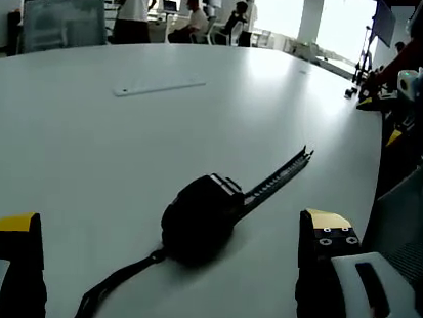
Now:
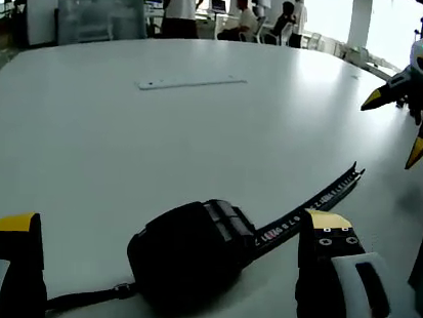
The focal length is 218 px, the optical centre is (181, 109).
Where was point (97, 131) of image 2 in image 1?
[91, 135]
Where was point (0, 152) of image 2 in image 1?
[3, 162]
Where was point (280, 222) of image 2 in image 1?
[253, 191]
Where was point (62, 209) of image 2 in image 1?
[84, 203]
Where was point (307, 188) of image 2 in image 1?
[269, 166]
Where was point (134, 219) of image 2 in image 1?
[146, 200]
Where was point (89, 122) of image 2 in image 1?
[81, 127]
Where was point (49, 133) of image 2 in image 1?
[47, 140]
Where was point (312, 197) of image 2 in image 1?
[274, 173]
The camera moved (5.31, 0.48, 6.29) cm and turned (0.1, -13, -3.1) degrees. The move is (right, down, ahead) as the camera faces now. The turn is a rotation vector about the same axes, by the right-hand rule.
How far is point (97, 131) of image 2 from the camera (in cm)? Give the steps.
Match in image 1: (91, 135)
Lens distortion: too large to triangulate
Depth ~ 31.1 cm
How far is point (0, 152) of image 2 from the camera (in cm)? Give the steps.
Match in image 1: (3, 162)
Lens distortion: too large to triangulate
Depth ~ 23.3 cm
